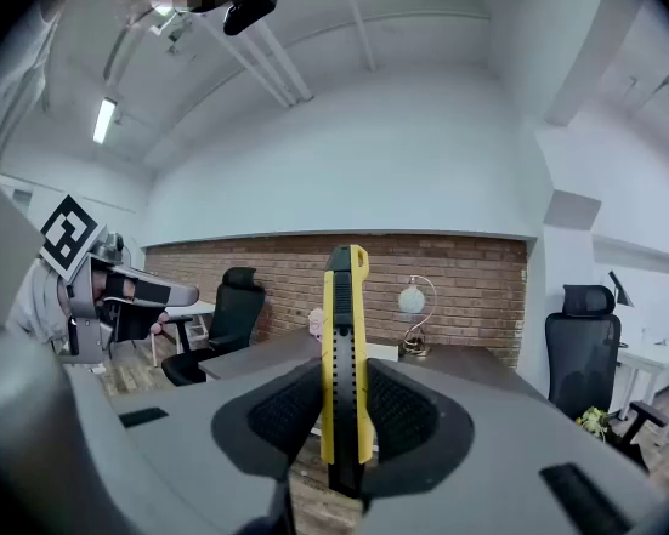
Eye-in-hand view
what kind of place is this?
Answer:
an office-like room with desks and chairs
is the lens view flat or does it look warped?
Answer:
warped, like a fisheye lens
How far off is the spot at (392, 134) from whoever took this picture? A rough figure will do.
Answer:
I'd say 3 ft.
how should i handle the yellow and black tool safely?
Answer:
keep the blade retracted and hold it by the body, away from the blade end.
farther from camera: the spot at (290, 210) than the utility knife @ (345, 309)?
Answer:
yes
